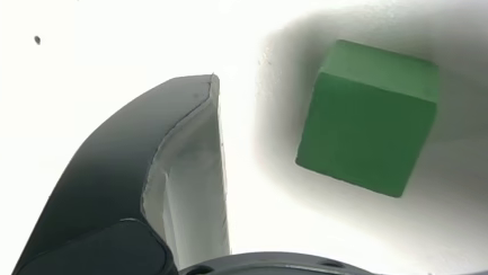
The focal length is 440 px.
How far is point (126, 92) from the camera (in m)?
0.239
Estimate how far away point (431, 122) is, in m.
0.141
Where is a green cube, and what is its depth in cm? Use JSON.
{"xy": [369, 116], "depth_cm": 14.8}
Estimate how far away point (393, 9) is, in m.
0.167
